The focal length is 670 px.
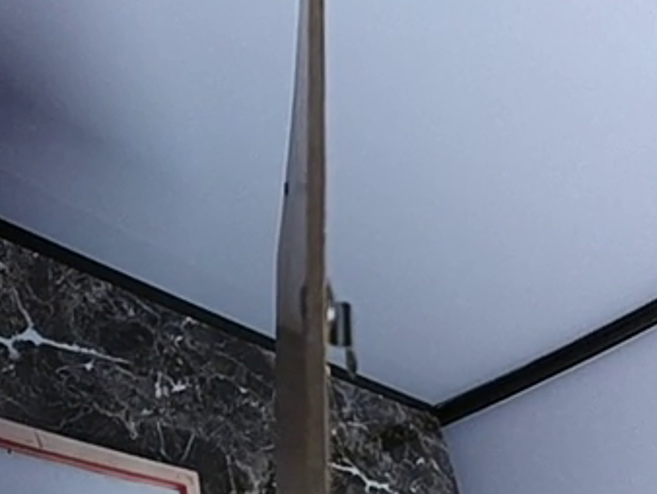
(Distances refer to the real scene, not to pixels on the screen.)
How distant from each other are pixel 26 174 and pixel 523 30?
421mm

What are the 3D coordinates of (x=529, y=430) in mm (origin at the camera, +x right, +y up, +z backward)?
(340, -302, -1056)

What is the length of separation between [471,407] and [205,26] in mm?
858

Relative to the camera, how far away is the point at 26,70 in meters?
0.437

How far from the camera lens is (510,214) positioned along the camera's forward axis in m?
0.715

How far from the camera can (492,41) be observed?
0.515 metres

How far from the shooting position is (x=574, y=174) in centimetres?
67.7

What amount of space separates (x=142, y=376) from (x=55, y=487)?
0.156m

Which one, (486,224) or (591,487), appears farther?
(591,487)

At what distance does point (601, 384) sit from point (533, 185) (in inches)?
19.48

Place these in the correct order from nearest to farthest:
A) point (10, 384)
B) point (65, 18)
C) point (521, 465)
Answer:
point (65, 18) < point (10, 384) < point (521, 465)

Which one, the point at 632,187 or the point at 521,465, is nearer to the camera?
the point at 632,187

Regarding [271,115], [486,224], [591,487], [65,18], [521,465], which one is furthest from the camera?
[521,465]

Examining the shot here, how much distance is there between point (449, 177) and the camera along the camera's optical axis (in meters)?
0.643

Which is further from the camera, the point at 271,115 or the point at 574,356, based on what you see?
the point at 574,356

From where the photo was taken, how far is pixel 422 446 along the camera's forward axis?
974 millimetres

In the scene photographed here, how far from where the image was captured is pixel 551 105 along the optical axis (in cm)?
58.8

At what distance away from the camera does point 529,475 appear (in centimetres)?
102.1

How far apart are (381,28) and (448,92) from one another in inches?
3.80

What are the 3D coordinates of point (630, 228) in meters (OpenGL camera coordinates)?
(0.385, 0.030, -0.793)

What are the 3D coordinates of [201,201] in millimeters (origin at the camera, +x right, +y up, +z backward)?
(-113, 41, -587)

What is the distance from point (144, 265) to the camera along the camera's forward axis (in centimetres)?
63.7

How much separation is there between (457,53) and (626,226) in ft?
1.330
